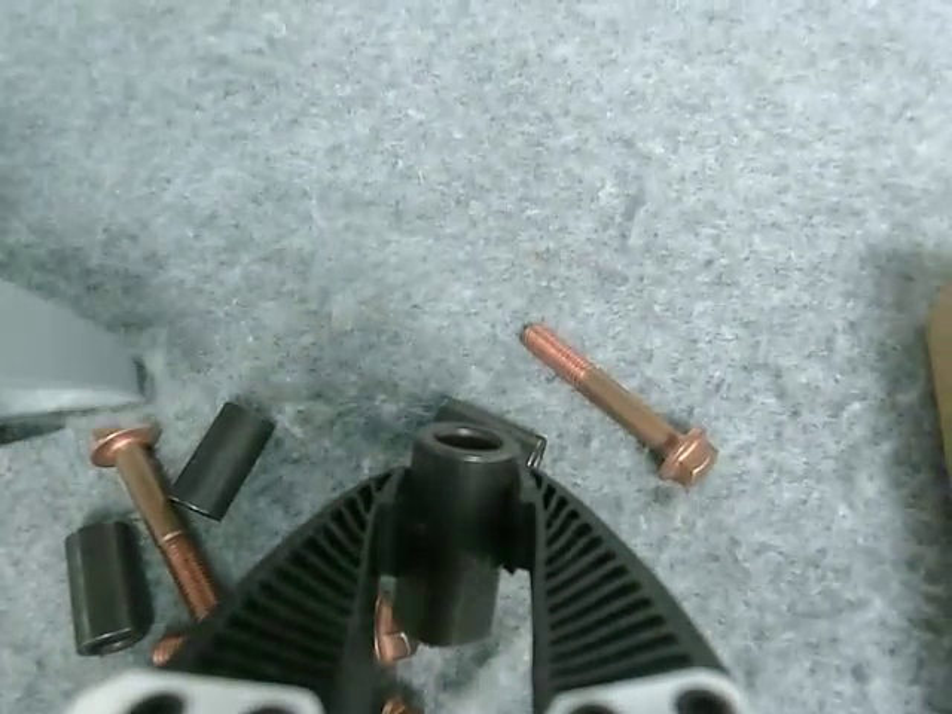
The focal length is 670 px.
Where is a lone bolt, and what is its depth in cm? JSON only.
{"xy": [618, 406], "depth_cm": 21.2}
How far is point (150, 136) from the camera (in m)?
0.291
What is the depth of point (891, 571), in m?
0.191
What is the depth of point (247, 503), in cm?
21.1
